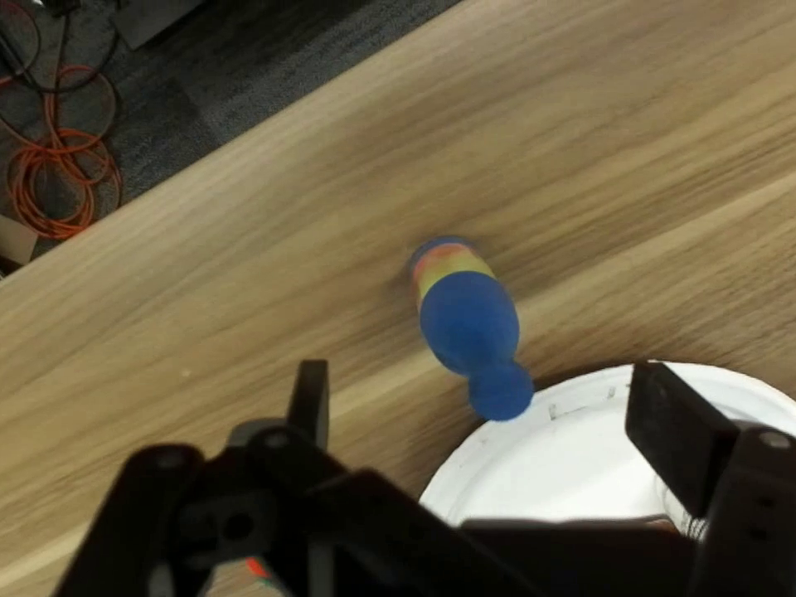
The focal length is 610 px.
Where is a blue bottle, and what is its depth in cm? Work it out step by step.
Pixel: (469, 322)
Opposite edges: (435, 354), (512, 301)
Size in the image = √((512 − 435)² + (354 − 301)²) = 93 px
True size ≈ 3.0 cm
Distance = focal length × true size / size in the image = 610 × 3.0 / 93 = 19.7 cm
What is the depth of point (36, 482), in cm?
29.7
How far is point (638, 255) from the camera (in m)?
0.26
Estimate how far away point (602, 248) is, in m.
0.26
